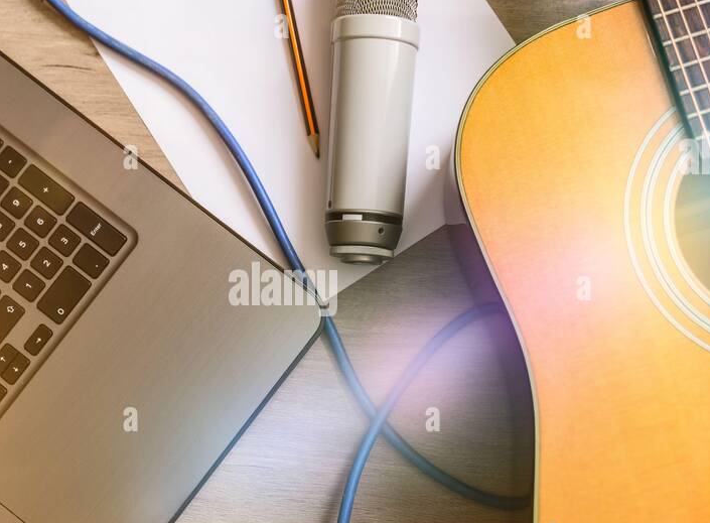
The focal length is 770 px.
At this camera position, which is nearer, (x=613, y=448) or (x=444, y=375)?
(x=613, y=448)

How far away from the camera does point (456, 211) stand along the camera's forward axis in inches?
24.0

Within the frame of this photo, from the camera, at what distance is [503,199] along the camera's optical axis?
0.58 m

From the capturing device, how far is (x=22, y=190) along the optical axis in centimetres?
55

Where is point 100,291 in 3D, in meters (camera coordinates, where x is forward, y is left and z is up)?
(0.54, 0.18, -0.02)

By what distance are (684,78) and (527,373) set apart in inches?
9.7

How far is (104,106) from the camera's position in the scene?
0.65m

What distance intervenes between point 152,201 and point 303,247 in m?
0.14

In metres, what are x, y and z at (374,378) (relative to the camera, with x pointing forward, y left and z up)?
(0.63, -0.02, -0.10)

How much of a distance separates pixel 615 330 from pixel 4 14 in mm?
555

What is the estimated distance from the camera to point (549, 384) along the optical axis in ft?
1.79

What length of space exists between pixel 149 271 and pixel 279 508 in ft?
0.72

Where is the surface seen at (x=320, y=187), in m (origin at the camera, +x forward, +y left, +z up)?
(0.66, 0.03, 0.06)

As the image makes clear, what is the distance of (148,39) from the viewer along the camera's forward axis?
0.67 metres

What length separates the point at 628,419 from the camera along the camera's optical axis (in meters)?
0.55

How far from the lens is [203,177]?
656 mm

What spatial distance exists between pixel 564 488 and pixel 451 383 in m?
0.14

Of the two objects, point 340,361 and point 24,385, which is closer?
point 24,385

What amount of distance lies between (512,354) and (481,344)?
0.22 feet

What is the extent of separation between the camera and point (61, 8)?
2.14ft

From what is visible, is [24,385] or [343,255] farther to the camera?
[343,255]
